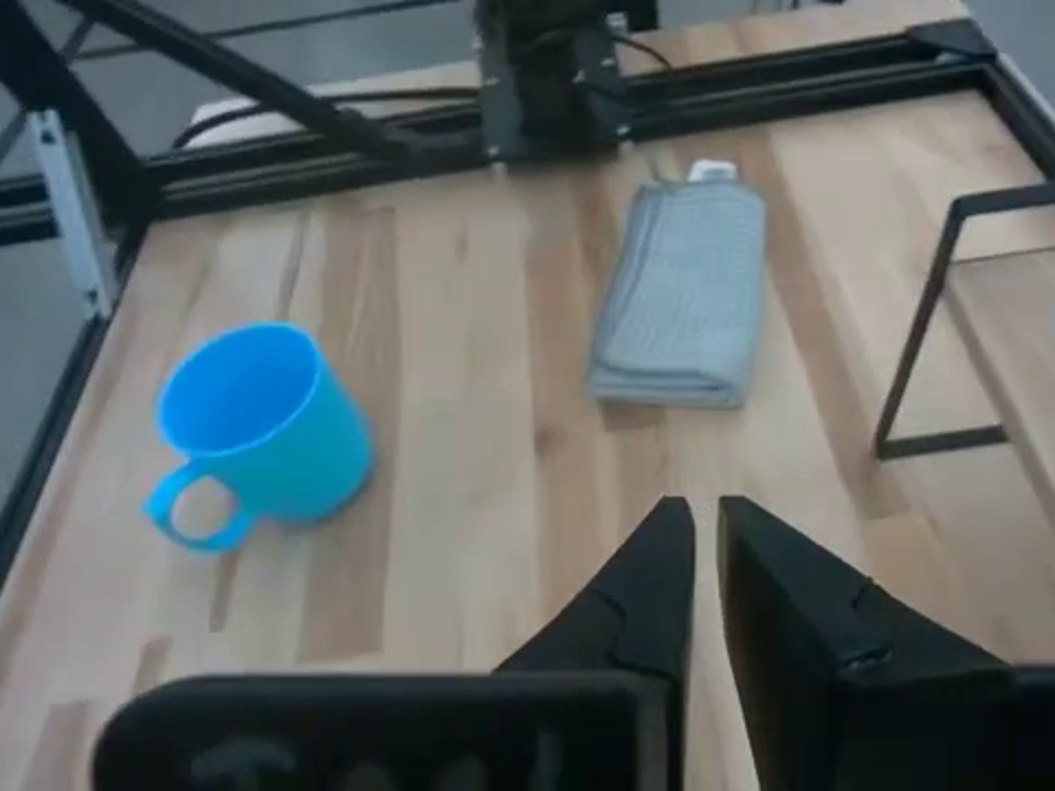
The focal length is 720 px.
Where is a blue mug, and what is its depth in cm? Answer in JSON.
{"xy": [291, 436], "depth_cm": 36.1}
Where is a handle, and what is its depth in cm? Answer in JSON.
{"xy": [227, 537], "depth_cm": 39.9}
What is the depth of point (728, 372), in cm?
43.0
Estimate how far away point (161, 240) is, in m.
0.599
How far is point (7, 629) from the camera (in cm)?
40.0
